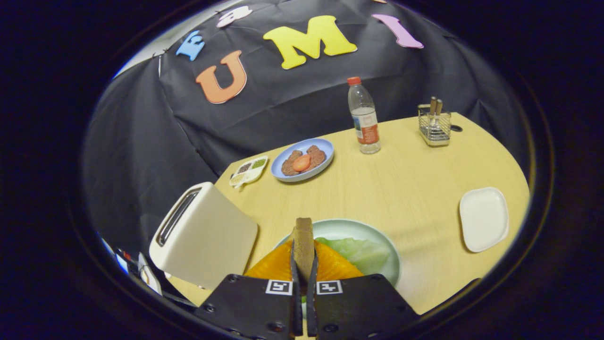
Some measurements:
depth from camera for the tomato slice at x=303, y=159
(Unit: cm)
Maybe 44.6 cm.
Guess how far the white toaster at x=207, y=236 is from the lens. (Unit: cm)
It's about 17.4 cm away.
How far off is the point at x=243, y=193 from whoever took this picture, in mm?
About 459 mm from the camera.
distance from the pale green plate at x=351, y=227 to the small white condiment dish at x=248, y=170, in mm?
Approximately 457 mm.
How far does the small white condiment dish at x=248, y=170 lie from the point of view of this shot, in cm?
55.7 cm or so.
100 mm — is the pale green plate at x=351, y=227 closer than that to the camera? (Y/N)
N
